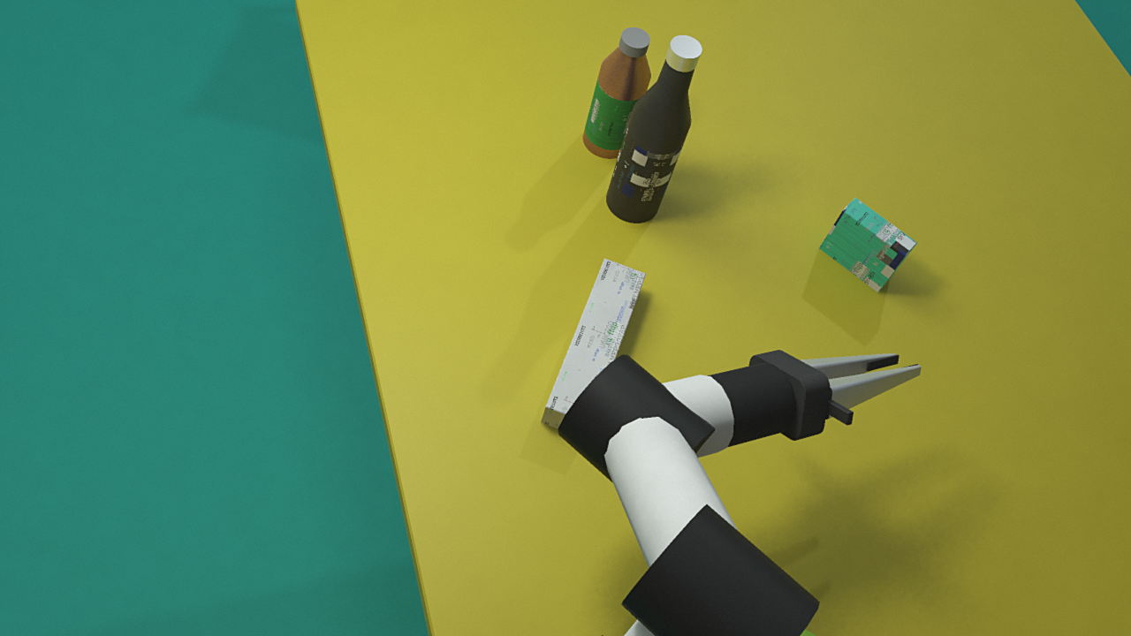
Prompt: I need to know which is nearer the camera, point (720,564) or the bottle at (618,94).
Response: Point (720,564)

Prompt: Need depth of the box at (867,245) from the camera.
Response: 43.3 inches

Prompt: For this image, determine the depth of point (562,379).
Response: 38.3 inches

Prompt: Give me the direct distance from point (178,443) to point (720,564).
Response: 57.4 inches

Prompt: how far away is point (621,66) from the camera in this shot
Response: 42.1 inches

